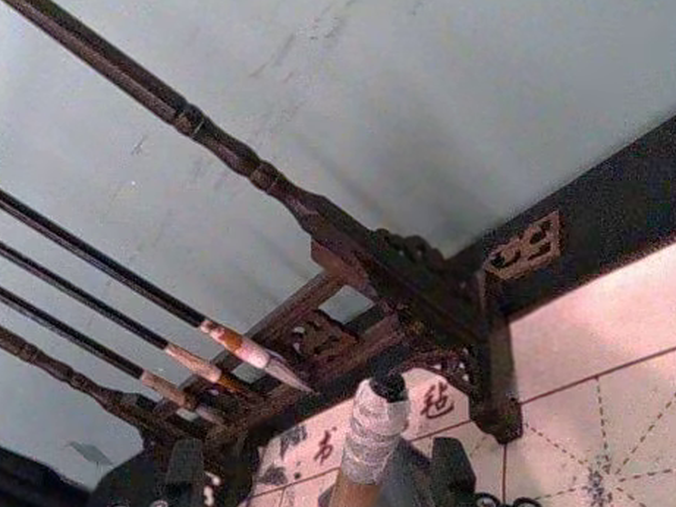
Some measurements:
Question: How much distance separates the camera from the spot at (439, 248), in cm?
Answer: 41.7 cm

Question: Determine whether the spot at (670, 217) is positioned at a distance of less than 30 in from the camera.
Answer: yes

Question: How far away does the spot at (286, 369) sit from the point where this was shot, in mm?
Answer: 330 mm

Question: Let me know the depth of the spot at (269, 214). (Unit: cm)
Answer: 42.6 cm

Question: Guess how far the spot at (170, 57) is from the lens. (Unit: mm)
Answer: 346 mm

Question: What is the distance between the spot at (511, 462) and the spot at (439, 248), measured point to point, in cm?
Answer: 18.0 cm

